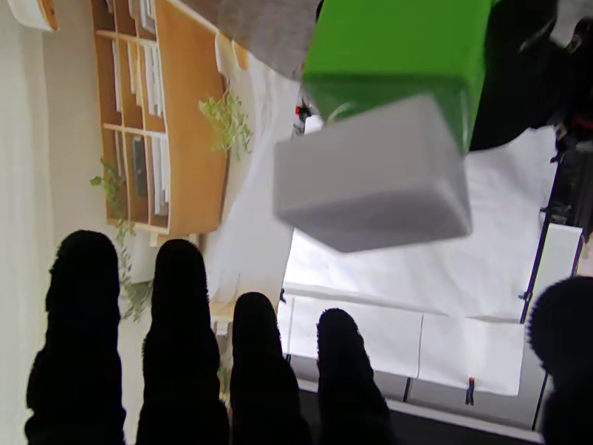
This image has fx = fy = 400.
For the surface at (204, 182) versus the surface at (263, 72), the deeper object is the surface at (263, 72).
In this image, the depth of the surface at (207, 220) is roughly 26 in.
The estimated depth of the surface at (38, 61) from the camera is 15 in.
